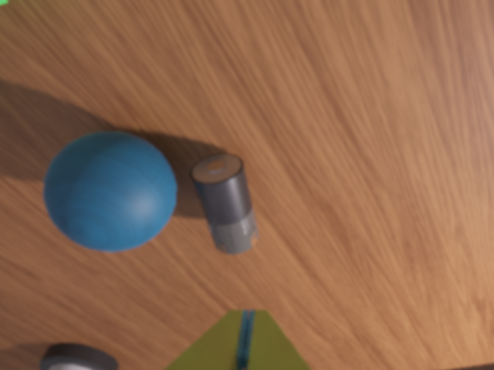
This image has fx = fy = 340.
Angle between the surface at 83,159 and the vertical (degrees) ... 23
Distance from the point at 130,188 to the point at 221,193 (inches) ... 2
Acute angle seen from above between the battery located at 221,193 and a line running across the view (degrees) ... 80
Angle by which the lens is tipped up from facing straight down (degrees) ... 38
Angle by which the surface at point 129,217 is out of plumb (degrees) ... 52
